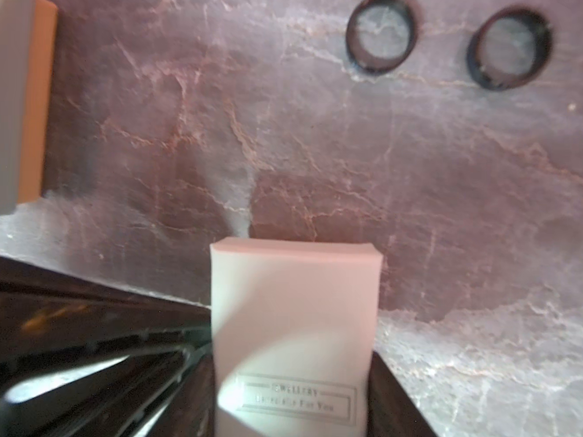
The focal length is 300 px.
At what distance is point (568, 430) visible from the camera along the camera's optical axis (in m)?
0.125

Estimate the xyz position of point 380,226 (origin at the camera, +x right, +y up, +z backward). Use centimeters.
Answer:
(3.4, -0.3, -11.7)

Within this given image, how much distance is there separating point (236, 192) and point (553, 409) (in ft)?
0.493

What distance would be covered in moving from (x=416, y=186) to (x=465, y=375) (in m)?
0.076

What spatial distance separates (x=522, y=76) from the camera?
101 millimetres

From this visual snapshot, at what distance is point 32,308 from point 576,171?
167 millimetres

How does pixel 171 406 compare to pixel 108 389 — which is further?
pixel 108 389

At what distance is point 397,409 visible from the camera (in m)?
0.076

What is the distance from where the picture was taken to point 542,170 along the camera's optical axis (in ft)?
0.350

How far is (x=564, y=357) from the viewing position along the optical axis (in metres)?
0.119

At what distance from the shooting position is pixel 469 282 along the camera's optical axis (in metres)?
0.117

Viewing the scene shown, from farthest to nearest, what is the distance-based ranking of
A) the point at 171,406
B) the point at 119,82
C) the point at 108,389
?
the point at 119,82
the point at 108,389
the point at 171,406

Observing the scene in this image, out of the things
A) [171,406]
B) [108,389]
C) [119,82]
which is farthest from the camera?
[119,82]

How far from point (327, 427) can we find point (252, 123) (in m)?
0.098

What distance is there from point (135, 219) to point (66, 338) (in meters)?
0.070

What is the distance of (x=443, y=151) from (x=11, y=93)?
6.25 inches

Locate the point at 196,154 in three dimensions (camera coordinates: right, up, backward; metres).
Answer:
(-0.039, 0.024, -0.119)

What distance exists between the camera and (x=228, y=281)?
8.8 cm

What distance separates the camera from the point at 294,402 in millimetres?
89

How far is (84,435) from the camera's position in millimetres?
87

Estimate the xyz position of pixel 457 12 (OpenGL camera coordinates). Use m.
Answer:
(0.056, 0.066, -0.099)

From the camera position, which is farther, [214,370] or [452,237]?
[452,237]
